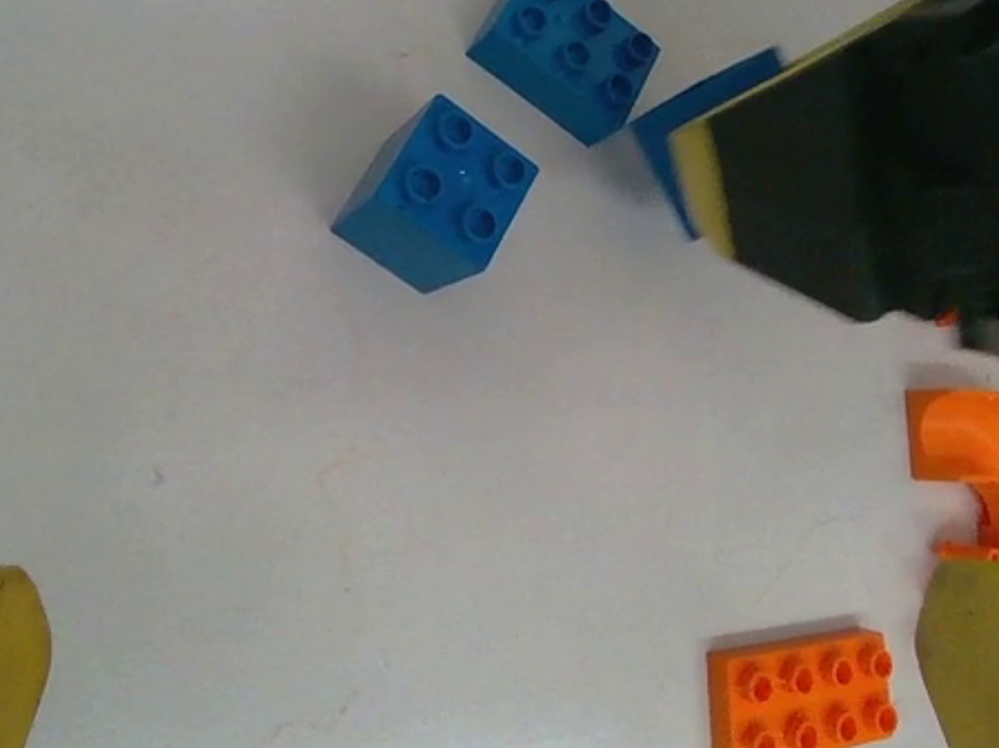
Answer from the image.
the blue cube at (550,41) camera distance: 0.25 metres
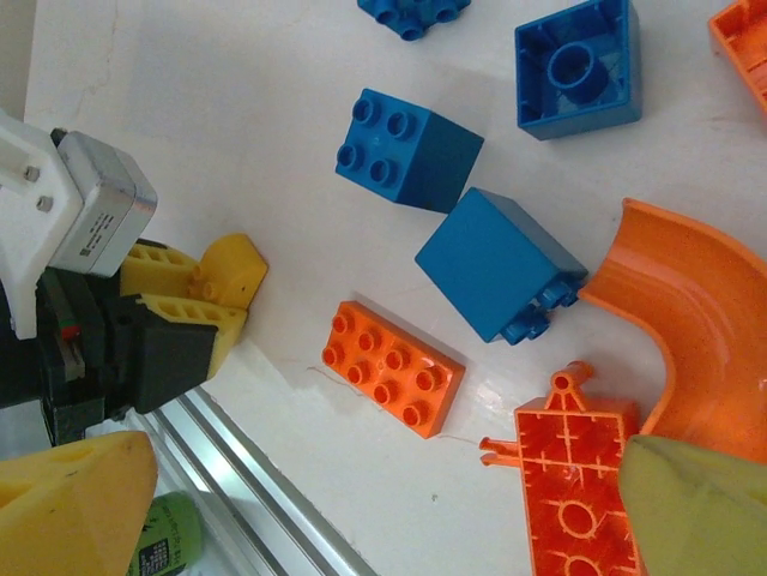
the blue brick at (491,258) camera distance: 0.14 metres
